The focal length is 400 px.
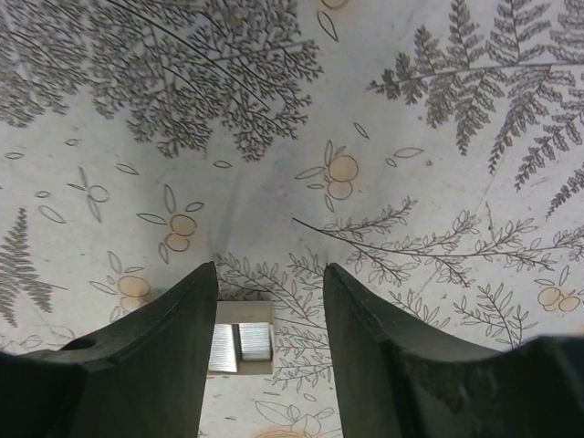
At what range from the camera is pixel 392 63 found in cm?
12.0

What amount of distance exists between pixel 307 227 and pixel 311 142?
0.03 metres

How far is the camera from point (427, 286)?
6.36 inches

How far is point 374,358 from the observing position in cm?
7.5

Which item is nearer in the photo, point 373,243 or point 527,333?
point 373,243

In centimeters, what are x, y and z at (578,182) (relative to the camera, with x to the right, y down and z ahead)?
(10.0, -1.3, 14.2)

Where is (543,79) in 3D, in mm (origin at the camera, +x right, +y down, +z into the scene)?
(77, -43, 125)

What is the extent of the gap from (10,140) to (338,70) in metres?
0.11

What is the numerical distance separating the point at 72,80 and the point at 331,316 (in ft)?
0.36

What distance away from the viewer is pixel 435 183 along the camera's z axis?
0.14m

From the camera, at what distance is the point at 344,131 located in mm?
130

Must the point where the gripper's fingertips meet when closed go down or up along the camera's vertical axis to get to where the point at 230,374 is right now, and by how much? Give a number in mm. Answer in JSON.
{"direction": "down", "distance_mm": 49}

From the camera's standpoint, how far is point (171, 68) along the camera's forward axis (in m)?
0.12

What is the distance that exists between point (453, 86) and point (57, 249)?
0.497 ft

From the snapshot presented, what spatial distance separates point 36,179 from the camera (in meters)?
0.13

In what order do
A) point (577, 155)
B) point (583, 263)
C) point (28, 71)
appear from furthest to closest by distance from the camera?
point (583, 263)
point (577, 155)
point (28, 71)

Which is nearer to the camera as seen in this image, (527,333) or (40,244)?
(40,244)

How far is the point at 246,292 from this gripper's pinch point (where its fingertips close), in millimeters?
17

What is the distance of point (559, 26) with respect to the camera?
11.8cm

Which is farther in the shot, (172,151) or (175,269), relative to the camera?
(175,269)

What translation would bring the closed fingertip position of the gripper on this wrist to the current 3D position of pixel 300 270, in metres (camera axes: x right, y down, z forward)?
(0.012, 0.000, 0.006)

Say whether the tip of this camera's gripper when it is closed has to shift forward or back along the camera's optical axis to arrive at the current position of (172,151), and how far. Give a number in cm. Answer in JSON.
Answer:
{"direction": "back", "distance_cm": 1.9}

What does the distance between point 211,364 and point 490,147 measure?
0.446 ft

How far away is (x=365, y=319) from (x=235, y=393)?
12.5 centimetres

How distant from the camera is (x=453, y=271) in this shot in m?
0.16

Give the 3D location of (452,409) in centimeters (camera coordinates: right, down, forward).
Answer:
(2.0, 2.4, 5.0)

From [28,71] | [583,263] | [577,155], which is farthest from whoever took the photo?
[583,263]
